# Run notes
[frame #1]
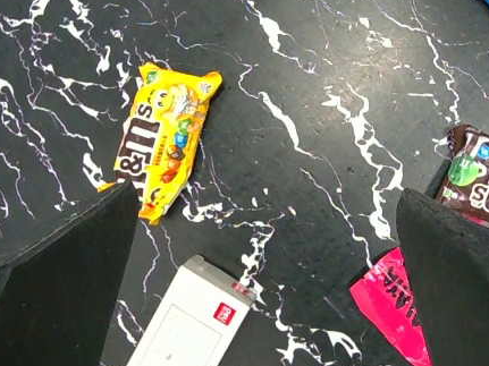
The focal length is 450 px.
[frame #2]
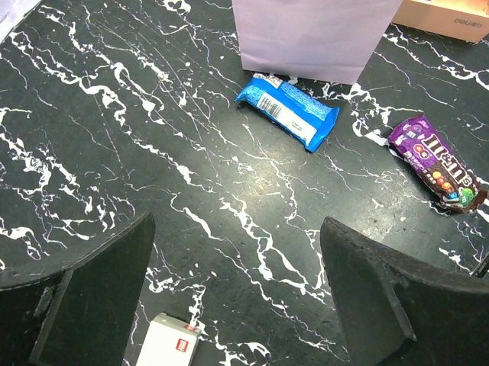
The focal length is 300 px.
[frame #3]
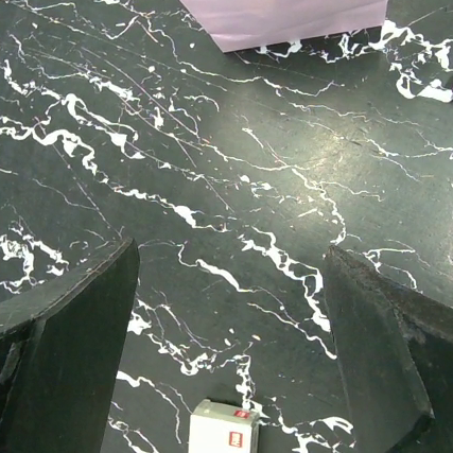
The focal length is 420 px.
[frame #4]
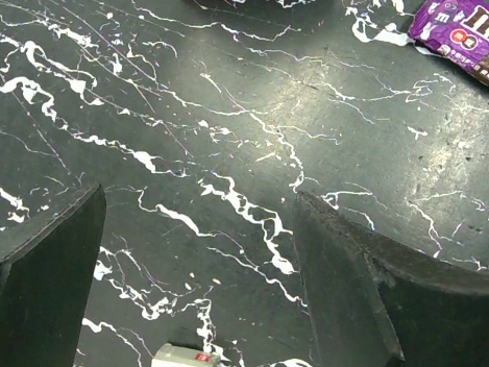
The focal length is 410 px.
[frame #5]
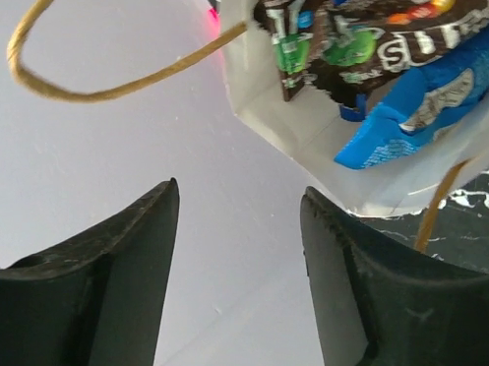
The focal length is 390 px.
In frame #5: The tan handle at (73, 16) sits 44.9 cm from the gripper's fingertips.
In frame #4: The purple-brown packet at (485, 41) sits 30.5 cm from the camera.
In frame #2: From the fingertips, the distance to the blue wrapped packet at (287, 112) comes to 25.0 cm.
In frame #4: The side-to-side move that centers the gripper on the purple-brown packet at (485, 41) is 21.6 cm to the right.
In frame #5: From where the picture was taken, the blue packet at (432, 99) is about 15.7 cm away.
